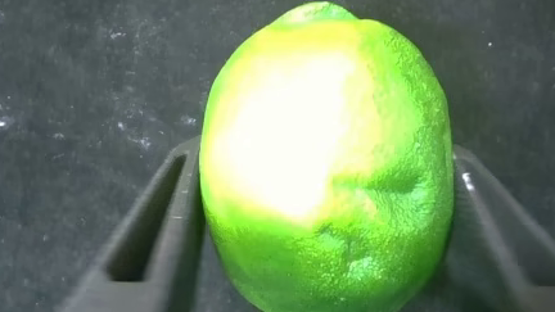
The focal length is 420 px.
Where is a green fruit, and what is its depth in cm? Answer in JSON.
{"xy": [326, 181], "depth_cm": 8.4}
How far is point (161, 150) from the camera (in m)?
0.143
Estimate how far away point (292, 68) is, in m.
0.091
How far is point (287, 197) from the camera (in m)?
0.087
